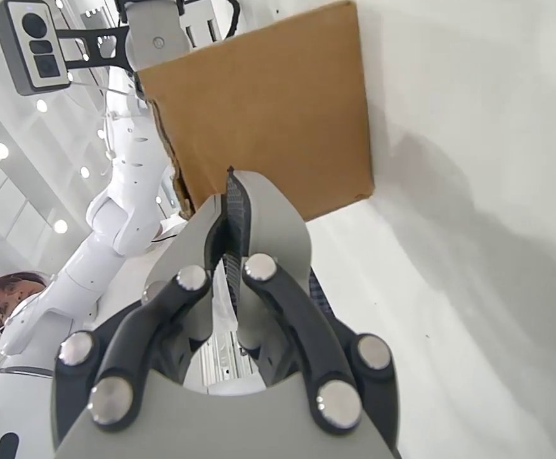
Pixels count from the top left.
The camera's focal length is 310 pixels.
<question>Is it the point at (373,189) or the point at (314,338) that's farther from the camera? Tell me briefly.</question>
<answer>My answer is the point at (373,189).</answer>
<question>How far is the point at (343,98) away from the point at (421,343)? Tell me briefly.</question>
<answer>My estimate is 4.3 inches.</answer>
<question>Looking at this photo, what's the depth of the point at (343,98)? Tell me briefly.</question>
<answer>It's roughly 4.4 inches from the lens.</answer>
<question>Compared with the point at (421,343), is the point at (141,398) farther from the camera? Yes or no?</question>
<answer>No</answer>
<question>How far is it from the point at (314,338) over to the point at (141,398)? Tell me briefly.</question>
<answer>1.5 inches</answer>
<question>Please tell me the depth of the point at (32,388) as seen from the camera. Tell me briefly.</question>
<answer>The camera is 16.2 inches from the point at (32,388).</answer>
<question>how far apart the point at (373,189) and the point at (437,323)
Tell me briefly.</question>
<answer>They're about 2.2 inches apart.</answer>
